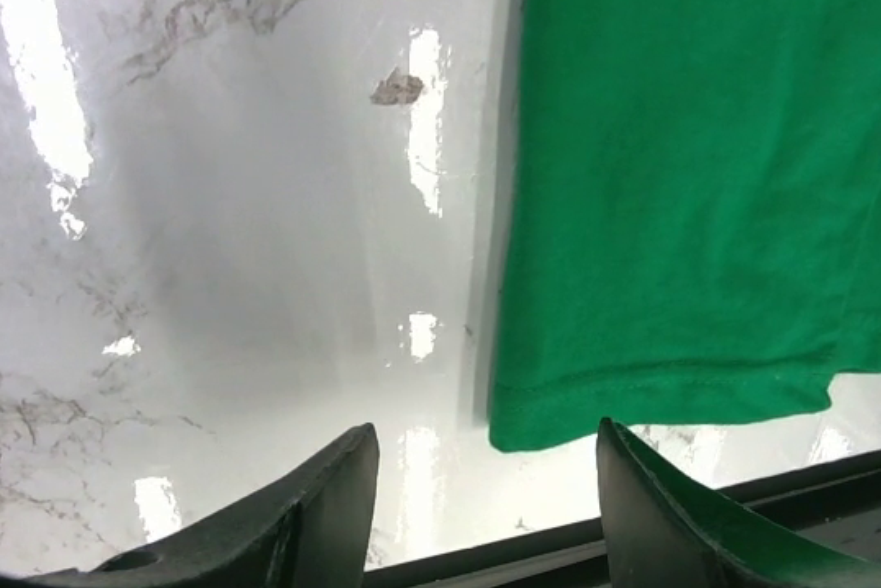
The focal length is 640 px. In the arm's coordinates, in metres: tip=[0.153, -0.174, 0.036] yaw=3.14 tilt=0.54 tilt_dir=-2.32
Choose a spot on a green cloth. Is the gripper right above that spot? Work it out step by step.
Green cloth: pixel (760, 195)
Where the gripper would land: (442, 381)
Error right in the picture ≈ 0.089 m
Error up in the picture ≈ 0.044 m
Picture right, in the arm's axes = (cos(yaw), sin(yaw)) = (cos(3.14), sin(3.14)) = (-1.000, 0.002)
Picture up, in the arm's axes = (-sin(yaw), cos(yaw)) = (-0.002, -1.000)
Move = error right · picture right + error up · picture up = 0.089 · (-1.000, 0.002) + 0.044 · (-0.002, -1.000) = (-0.089, -0.044) m
Goal = tip + move = (0.153, -0.174) + (-0.089, -0.044) = (0.064, -0.218) m
Distance to move = √((-0.089)² + (-0.044)²) = 0.099 m
Lined up (within 0.02 m)? 0.099 ≥ 0.02, so no
